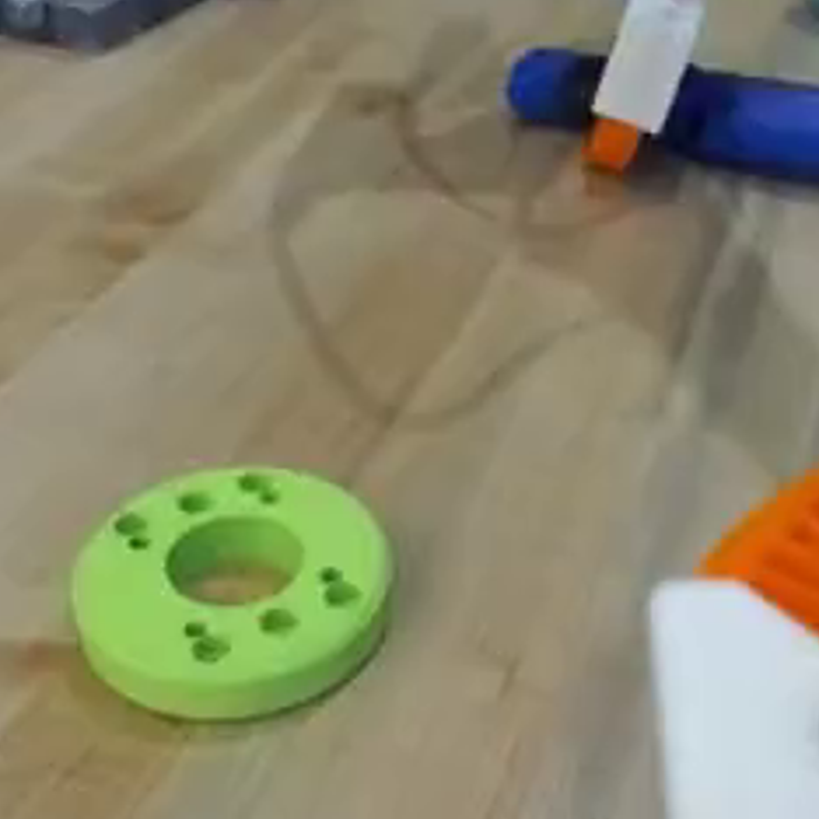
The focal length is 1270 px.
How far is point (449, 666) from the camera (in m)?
0.365
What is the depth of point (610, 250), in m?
0.565
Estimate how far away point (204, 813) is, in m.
0.319
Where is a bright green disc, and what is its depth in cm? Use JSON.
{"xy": [232, 575], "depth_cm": 37.9}
